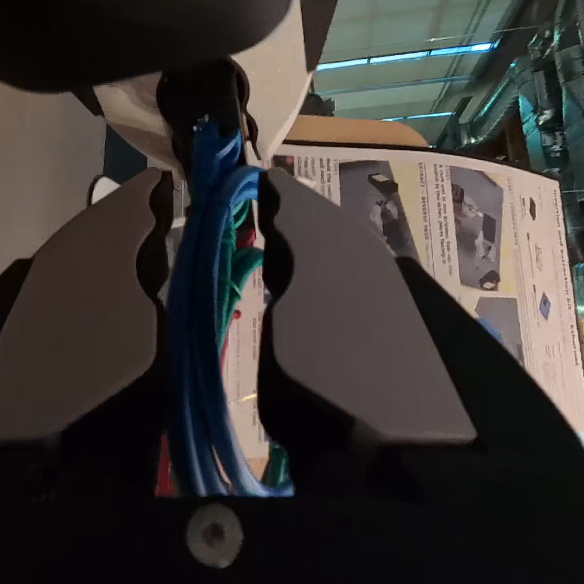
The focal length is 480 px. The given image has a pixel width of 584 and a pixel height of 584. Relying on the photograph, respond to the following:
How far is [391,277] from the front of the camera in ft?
0.311

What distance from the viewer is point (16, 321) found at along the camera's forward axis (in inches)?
3.03

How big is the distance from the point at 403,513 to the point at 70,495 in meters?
0.038

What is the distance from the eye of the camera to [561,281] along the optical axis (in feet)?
2.001

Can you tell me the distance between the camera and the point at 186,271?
0.122m

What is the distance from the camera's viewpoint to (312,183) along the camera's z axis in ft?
1.516

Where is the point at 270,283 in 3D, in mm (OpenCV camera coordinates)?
(-6, -3, 110)

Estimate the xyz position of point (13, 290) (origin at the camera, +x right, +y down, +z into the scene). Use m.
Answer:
(-0.051, -0.001, 0.082)

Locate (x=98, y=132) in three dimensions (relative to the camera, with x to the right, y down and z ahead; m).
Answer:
(-0.204, -0.169, 0.459)

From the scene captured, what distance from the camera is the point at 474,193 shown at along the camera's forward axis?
524mm

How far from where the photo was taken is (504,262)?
539 millimetres

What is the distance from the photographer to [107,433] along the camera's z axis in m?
0.069

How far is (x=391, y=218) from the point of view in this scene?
484 mm
